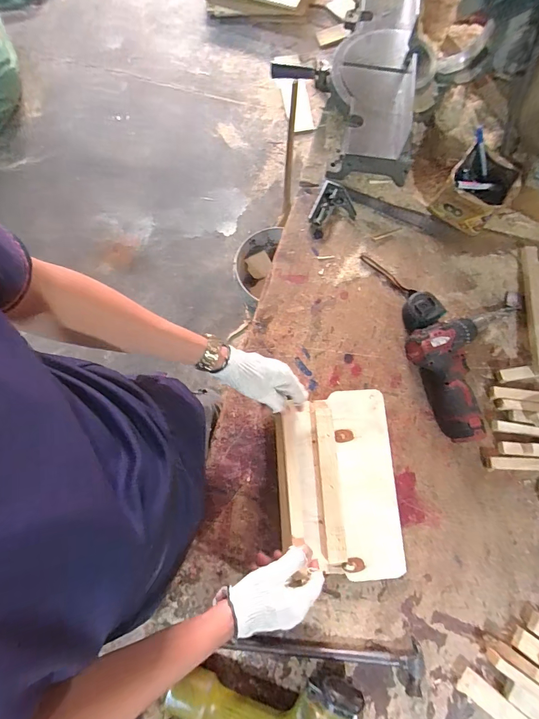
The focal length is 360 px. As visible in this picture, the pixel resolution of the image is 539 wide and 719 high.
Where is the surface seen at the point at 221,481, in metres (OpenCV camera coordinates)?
(-0.079, 0.200, 0.583)

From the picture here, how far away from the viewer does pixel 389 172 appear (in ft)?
2.213

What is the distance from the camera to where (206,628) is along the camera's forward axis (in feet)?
1.340

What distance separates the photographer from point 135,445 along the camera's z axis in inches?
13.75

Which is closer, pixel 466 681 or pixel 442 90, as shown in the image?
pixel 466 681

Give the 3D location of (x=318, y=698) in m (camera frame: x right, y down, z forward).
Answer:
(0.064, 0.437, 0.458)

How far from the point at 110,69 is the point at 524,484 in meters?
2.176

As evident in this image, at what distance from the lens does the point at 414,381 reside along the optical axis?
61.6 centimetres

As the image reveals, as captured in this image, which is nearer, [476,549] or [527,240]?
[476,549]

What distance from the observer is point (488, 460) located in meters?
0.574

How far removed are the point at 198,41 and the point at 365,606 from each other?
7.040 ft

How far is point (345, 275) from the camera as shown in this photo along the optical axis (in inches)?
26.11

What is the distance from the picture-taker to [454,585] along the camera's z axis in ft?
1.766

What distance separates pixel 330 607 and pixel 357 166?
752 millimetres

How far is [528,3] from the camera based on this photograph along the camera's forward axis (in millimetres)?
419

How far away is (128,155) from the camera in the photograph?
156.5 centimetres

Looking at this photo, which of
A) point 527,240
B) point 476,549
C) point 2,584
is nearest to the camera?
point 2,584

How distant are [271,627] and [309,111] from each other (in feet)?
5.628

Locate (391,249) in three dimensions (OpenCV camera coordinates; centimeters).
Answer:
(22.9, -20.7, 67.0)

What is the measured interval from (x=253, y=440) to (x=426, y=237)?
49.6 cm

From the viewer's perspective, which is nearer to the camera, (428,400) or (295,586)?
(295,586)

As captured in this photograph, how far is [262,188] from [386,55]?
0.841m

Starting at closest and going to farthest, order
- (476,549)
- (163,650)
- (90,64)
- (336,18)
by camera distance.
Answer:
(163,650) → (476,549) → (336,18) → (90,64)
